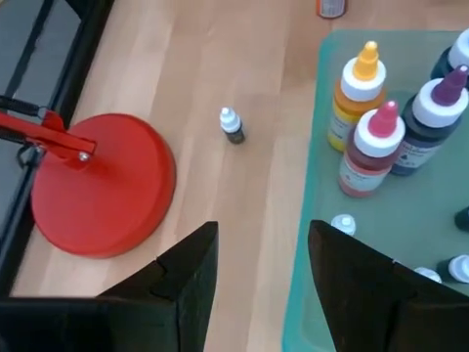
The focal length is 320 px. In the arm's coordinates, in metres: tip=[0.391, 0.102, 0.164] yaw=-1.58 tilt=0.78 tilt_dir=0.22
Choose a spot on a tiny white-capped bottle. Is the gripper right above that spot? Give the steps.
Tiny white-capped bottle: at (231, 124)
Where the gripper would land: (296, 281)
Gap right in the picture ~ -0.047 m
Gap up in the picture ~ 0.133 m
Picture right, in the arm's axes = (cos(yaw), sin(yaw)) = (cos(-1.58), sin(-1.58)) = (-0.009, -1.000)
Picture up, in the arm's axes = (-sin(yaw), cos(yaw)) = (1.000, -0.009)
Move = gap right * picture right + gap up * picture up = -0.047 * (-0.009, -1.000) + 0.133 * (1.000, -0.009) = (0.133, 0.046) m
Target = tip + move = (0.391, 0.102) + (0.133, 0.046) = (0.524, 0.148) m
Distance to move = sqrt(0.133**2 + 0.046**2) = 0.141 m
Lined up (within 0.02 m)? 0.141 >= 0.02, so no
